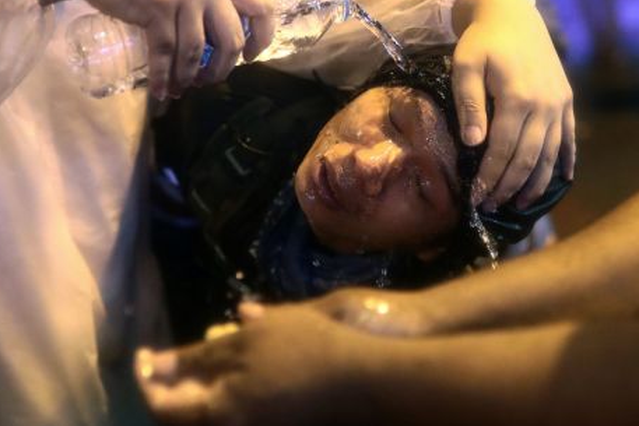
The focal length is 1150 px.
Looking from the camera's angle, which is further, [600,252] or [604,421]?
[600,252]

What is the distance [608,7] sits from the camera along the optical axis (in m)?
8.39

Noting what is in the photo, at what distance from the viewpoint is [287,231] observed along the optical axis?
1.79 m

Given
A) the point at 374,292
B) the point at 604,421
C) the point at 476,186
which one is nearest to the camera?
the point at 604,421

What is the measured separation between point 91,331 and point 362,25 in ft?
2.06

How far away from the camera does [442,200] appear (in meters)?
1.68

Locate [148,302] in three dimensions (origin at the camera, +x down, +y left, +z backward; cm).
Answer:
(14, 28, -188)

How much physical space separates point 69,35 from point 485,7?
599 millimetres

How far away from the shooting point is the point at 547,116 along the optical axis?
1.56 meters

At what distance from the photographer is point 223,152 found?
1.80m

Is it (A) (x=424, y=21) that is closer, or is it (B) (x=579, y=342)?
(B) (x=579, y=342)

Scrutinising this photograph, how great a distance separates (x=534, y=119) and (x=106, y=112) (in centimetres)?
64

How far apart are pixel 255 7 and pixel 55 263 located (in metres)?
0.49

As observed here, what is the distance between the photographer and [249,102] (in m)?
1.84

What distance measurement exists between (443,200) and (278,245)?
0.91ft

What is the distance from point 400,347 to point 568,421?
178 mm

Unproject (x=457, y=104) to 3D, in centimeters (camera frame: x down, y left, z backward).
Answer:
(-15, -19, -158)

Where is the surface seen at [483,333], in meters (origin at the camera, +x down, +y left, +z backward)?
(0.13, -0.18, -1.24)

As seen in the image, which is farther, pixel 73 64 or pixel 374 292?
pixel 73 64

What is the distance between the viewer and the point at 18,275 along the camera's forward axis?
1.63 metres

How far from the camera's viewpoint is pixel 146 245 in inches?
74.6

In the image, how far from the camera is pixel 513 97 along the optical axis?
60.5 inches

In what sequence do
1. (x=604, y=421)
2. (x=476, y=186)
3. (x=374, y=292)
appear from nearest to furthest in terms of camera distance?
1. (x=604, y=421)
2. (x=374, y=292)
3. (x=476, y=186)
